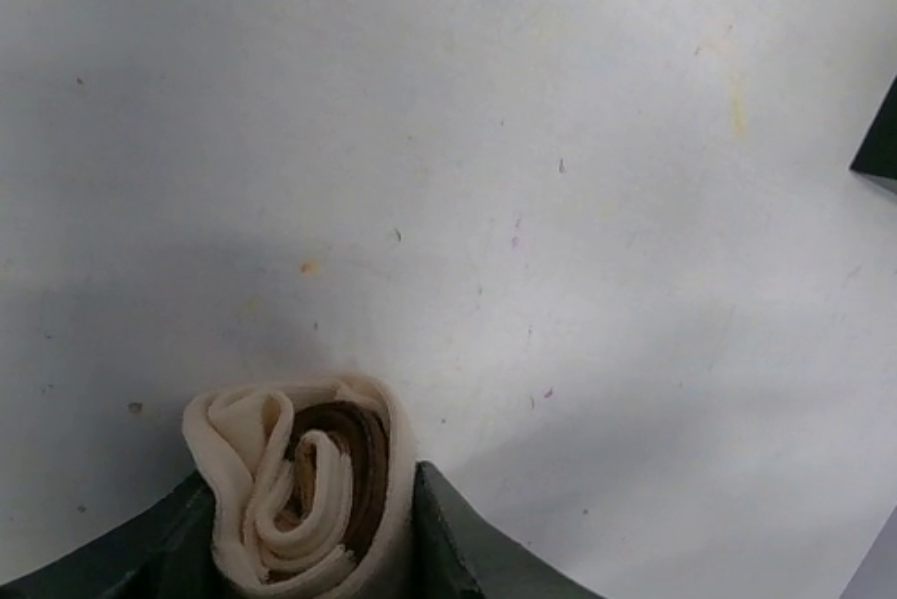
From the tips of the fingers, how far is it to the cream sock @ (275,457)? Round it.
I'd put it at 2 centimetres.

